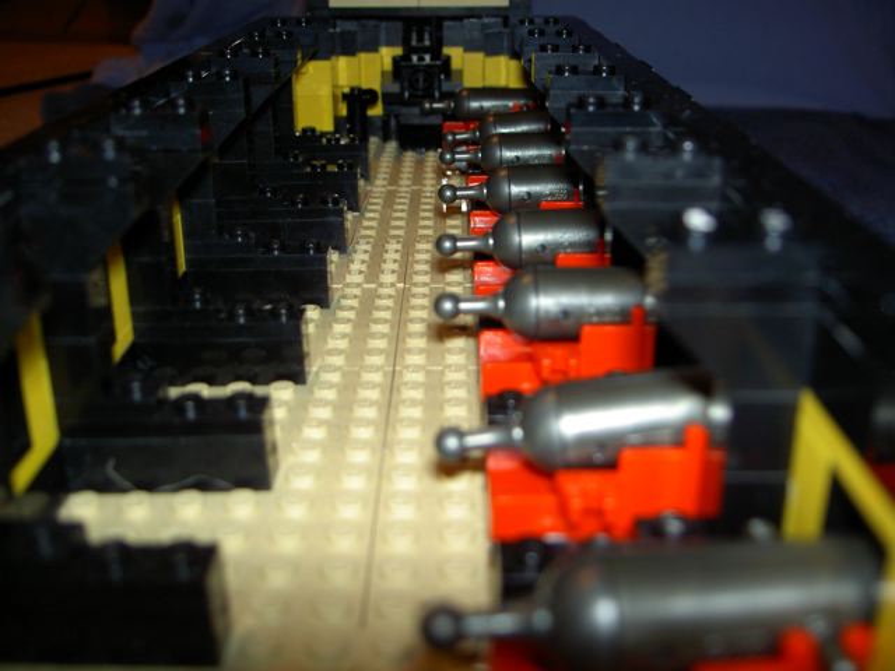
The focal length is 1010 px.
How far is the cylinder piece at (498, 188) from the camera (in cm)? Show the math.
Endpoints: (439, 201), (573, 178)
Real size: about 3.2 cm
Apparent size = sqrt((573 - 439)^2 + (201 - 178)^2) = 136 px
Depth = focal length * real size / apparent size = 1010 * 3.2 / 136 = 23.8 cm
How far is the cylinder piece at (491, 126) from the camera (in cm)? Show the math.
Endpoints: (444, 134), (551, 119)
Real size: about 3.3 cm
Apparent size = sqrt((551 - 444)^2 + (134 - 119)^2) = 108 px
Depth = focal length * real size / apparent size = 1010 * 3.3 / 108 = 30.9 cm
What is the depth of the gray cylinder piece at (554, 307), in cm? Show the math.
Endpoints: (433, 303), (649, 303)
Real size: about 3.5 cm
Apparent size = 649 - 433 = 216 px
Depth = focal length * real size / apparent size = 1010 * 3.5 / 216 = 16.4 cm
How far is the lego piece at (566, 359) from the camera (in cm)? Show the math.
Endpoints: (479, 364), (655, 338)
Real size: about 2.9 cm
Apparent size = sqrt((655 - 479)^2 + (364 - 338)^2) = 178 px
Depth = focal length * real size / apparent size = 1010 * 2.9 / 178 = 16.5 cm
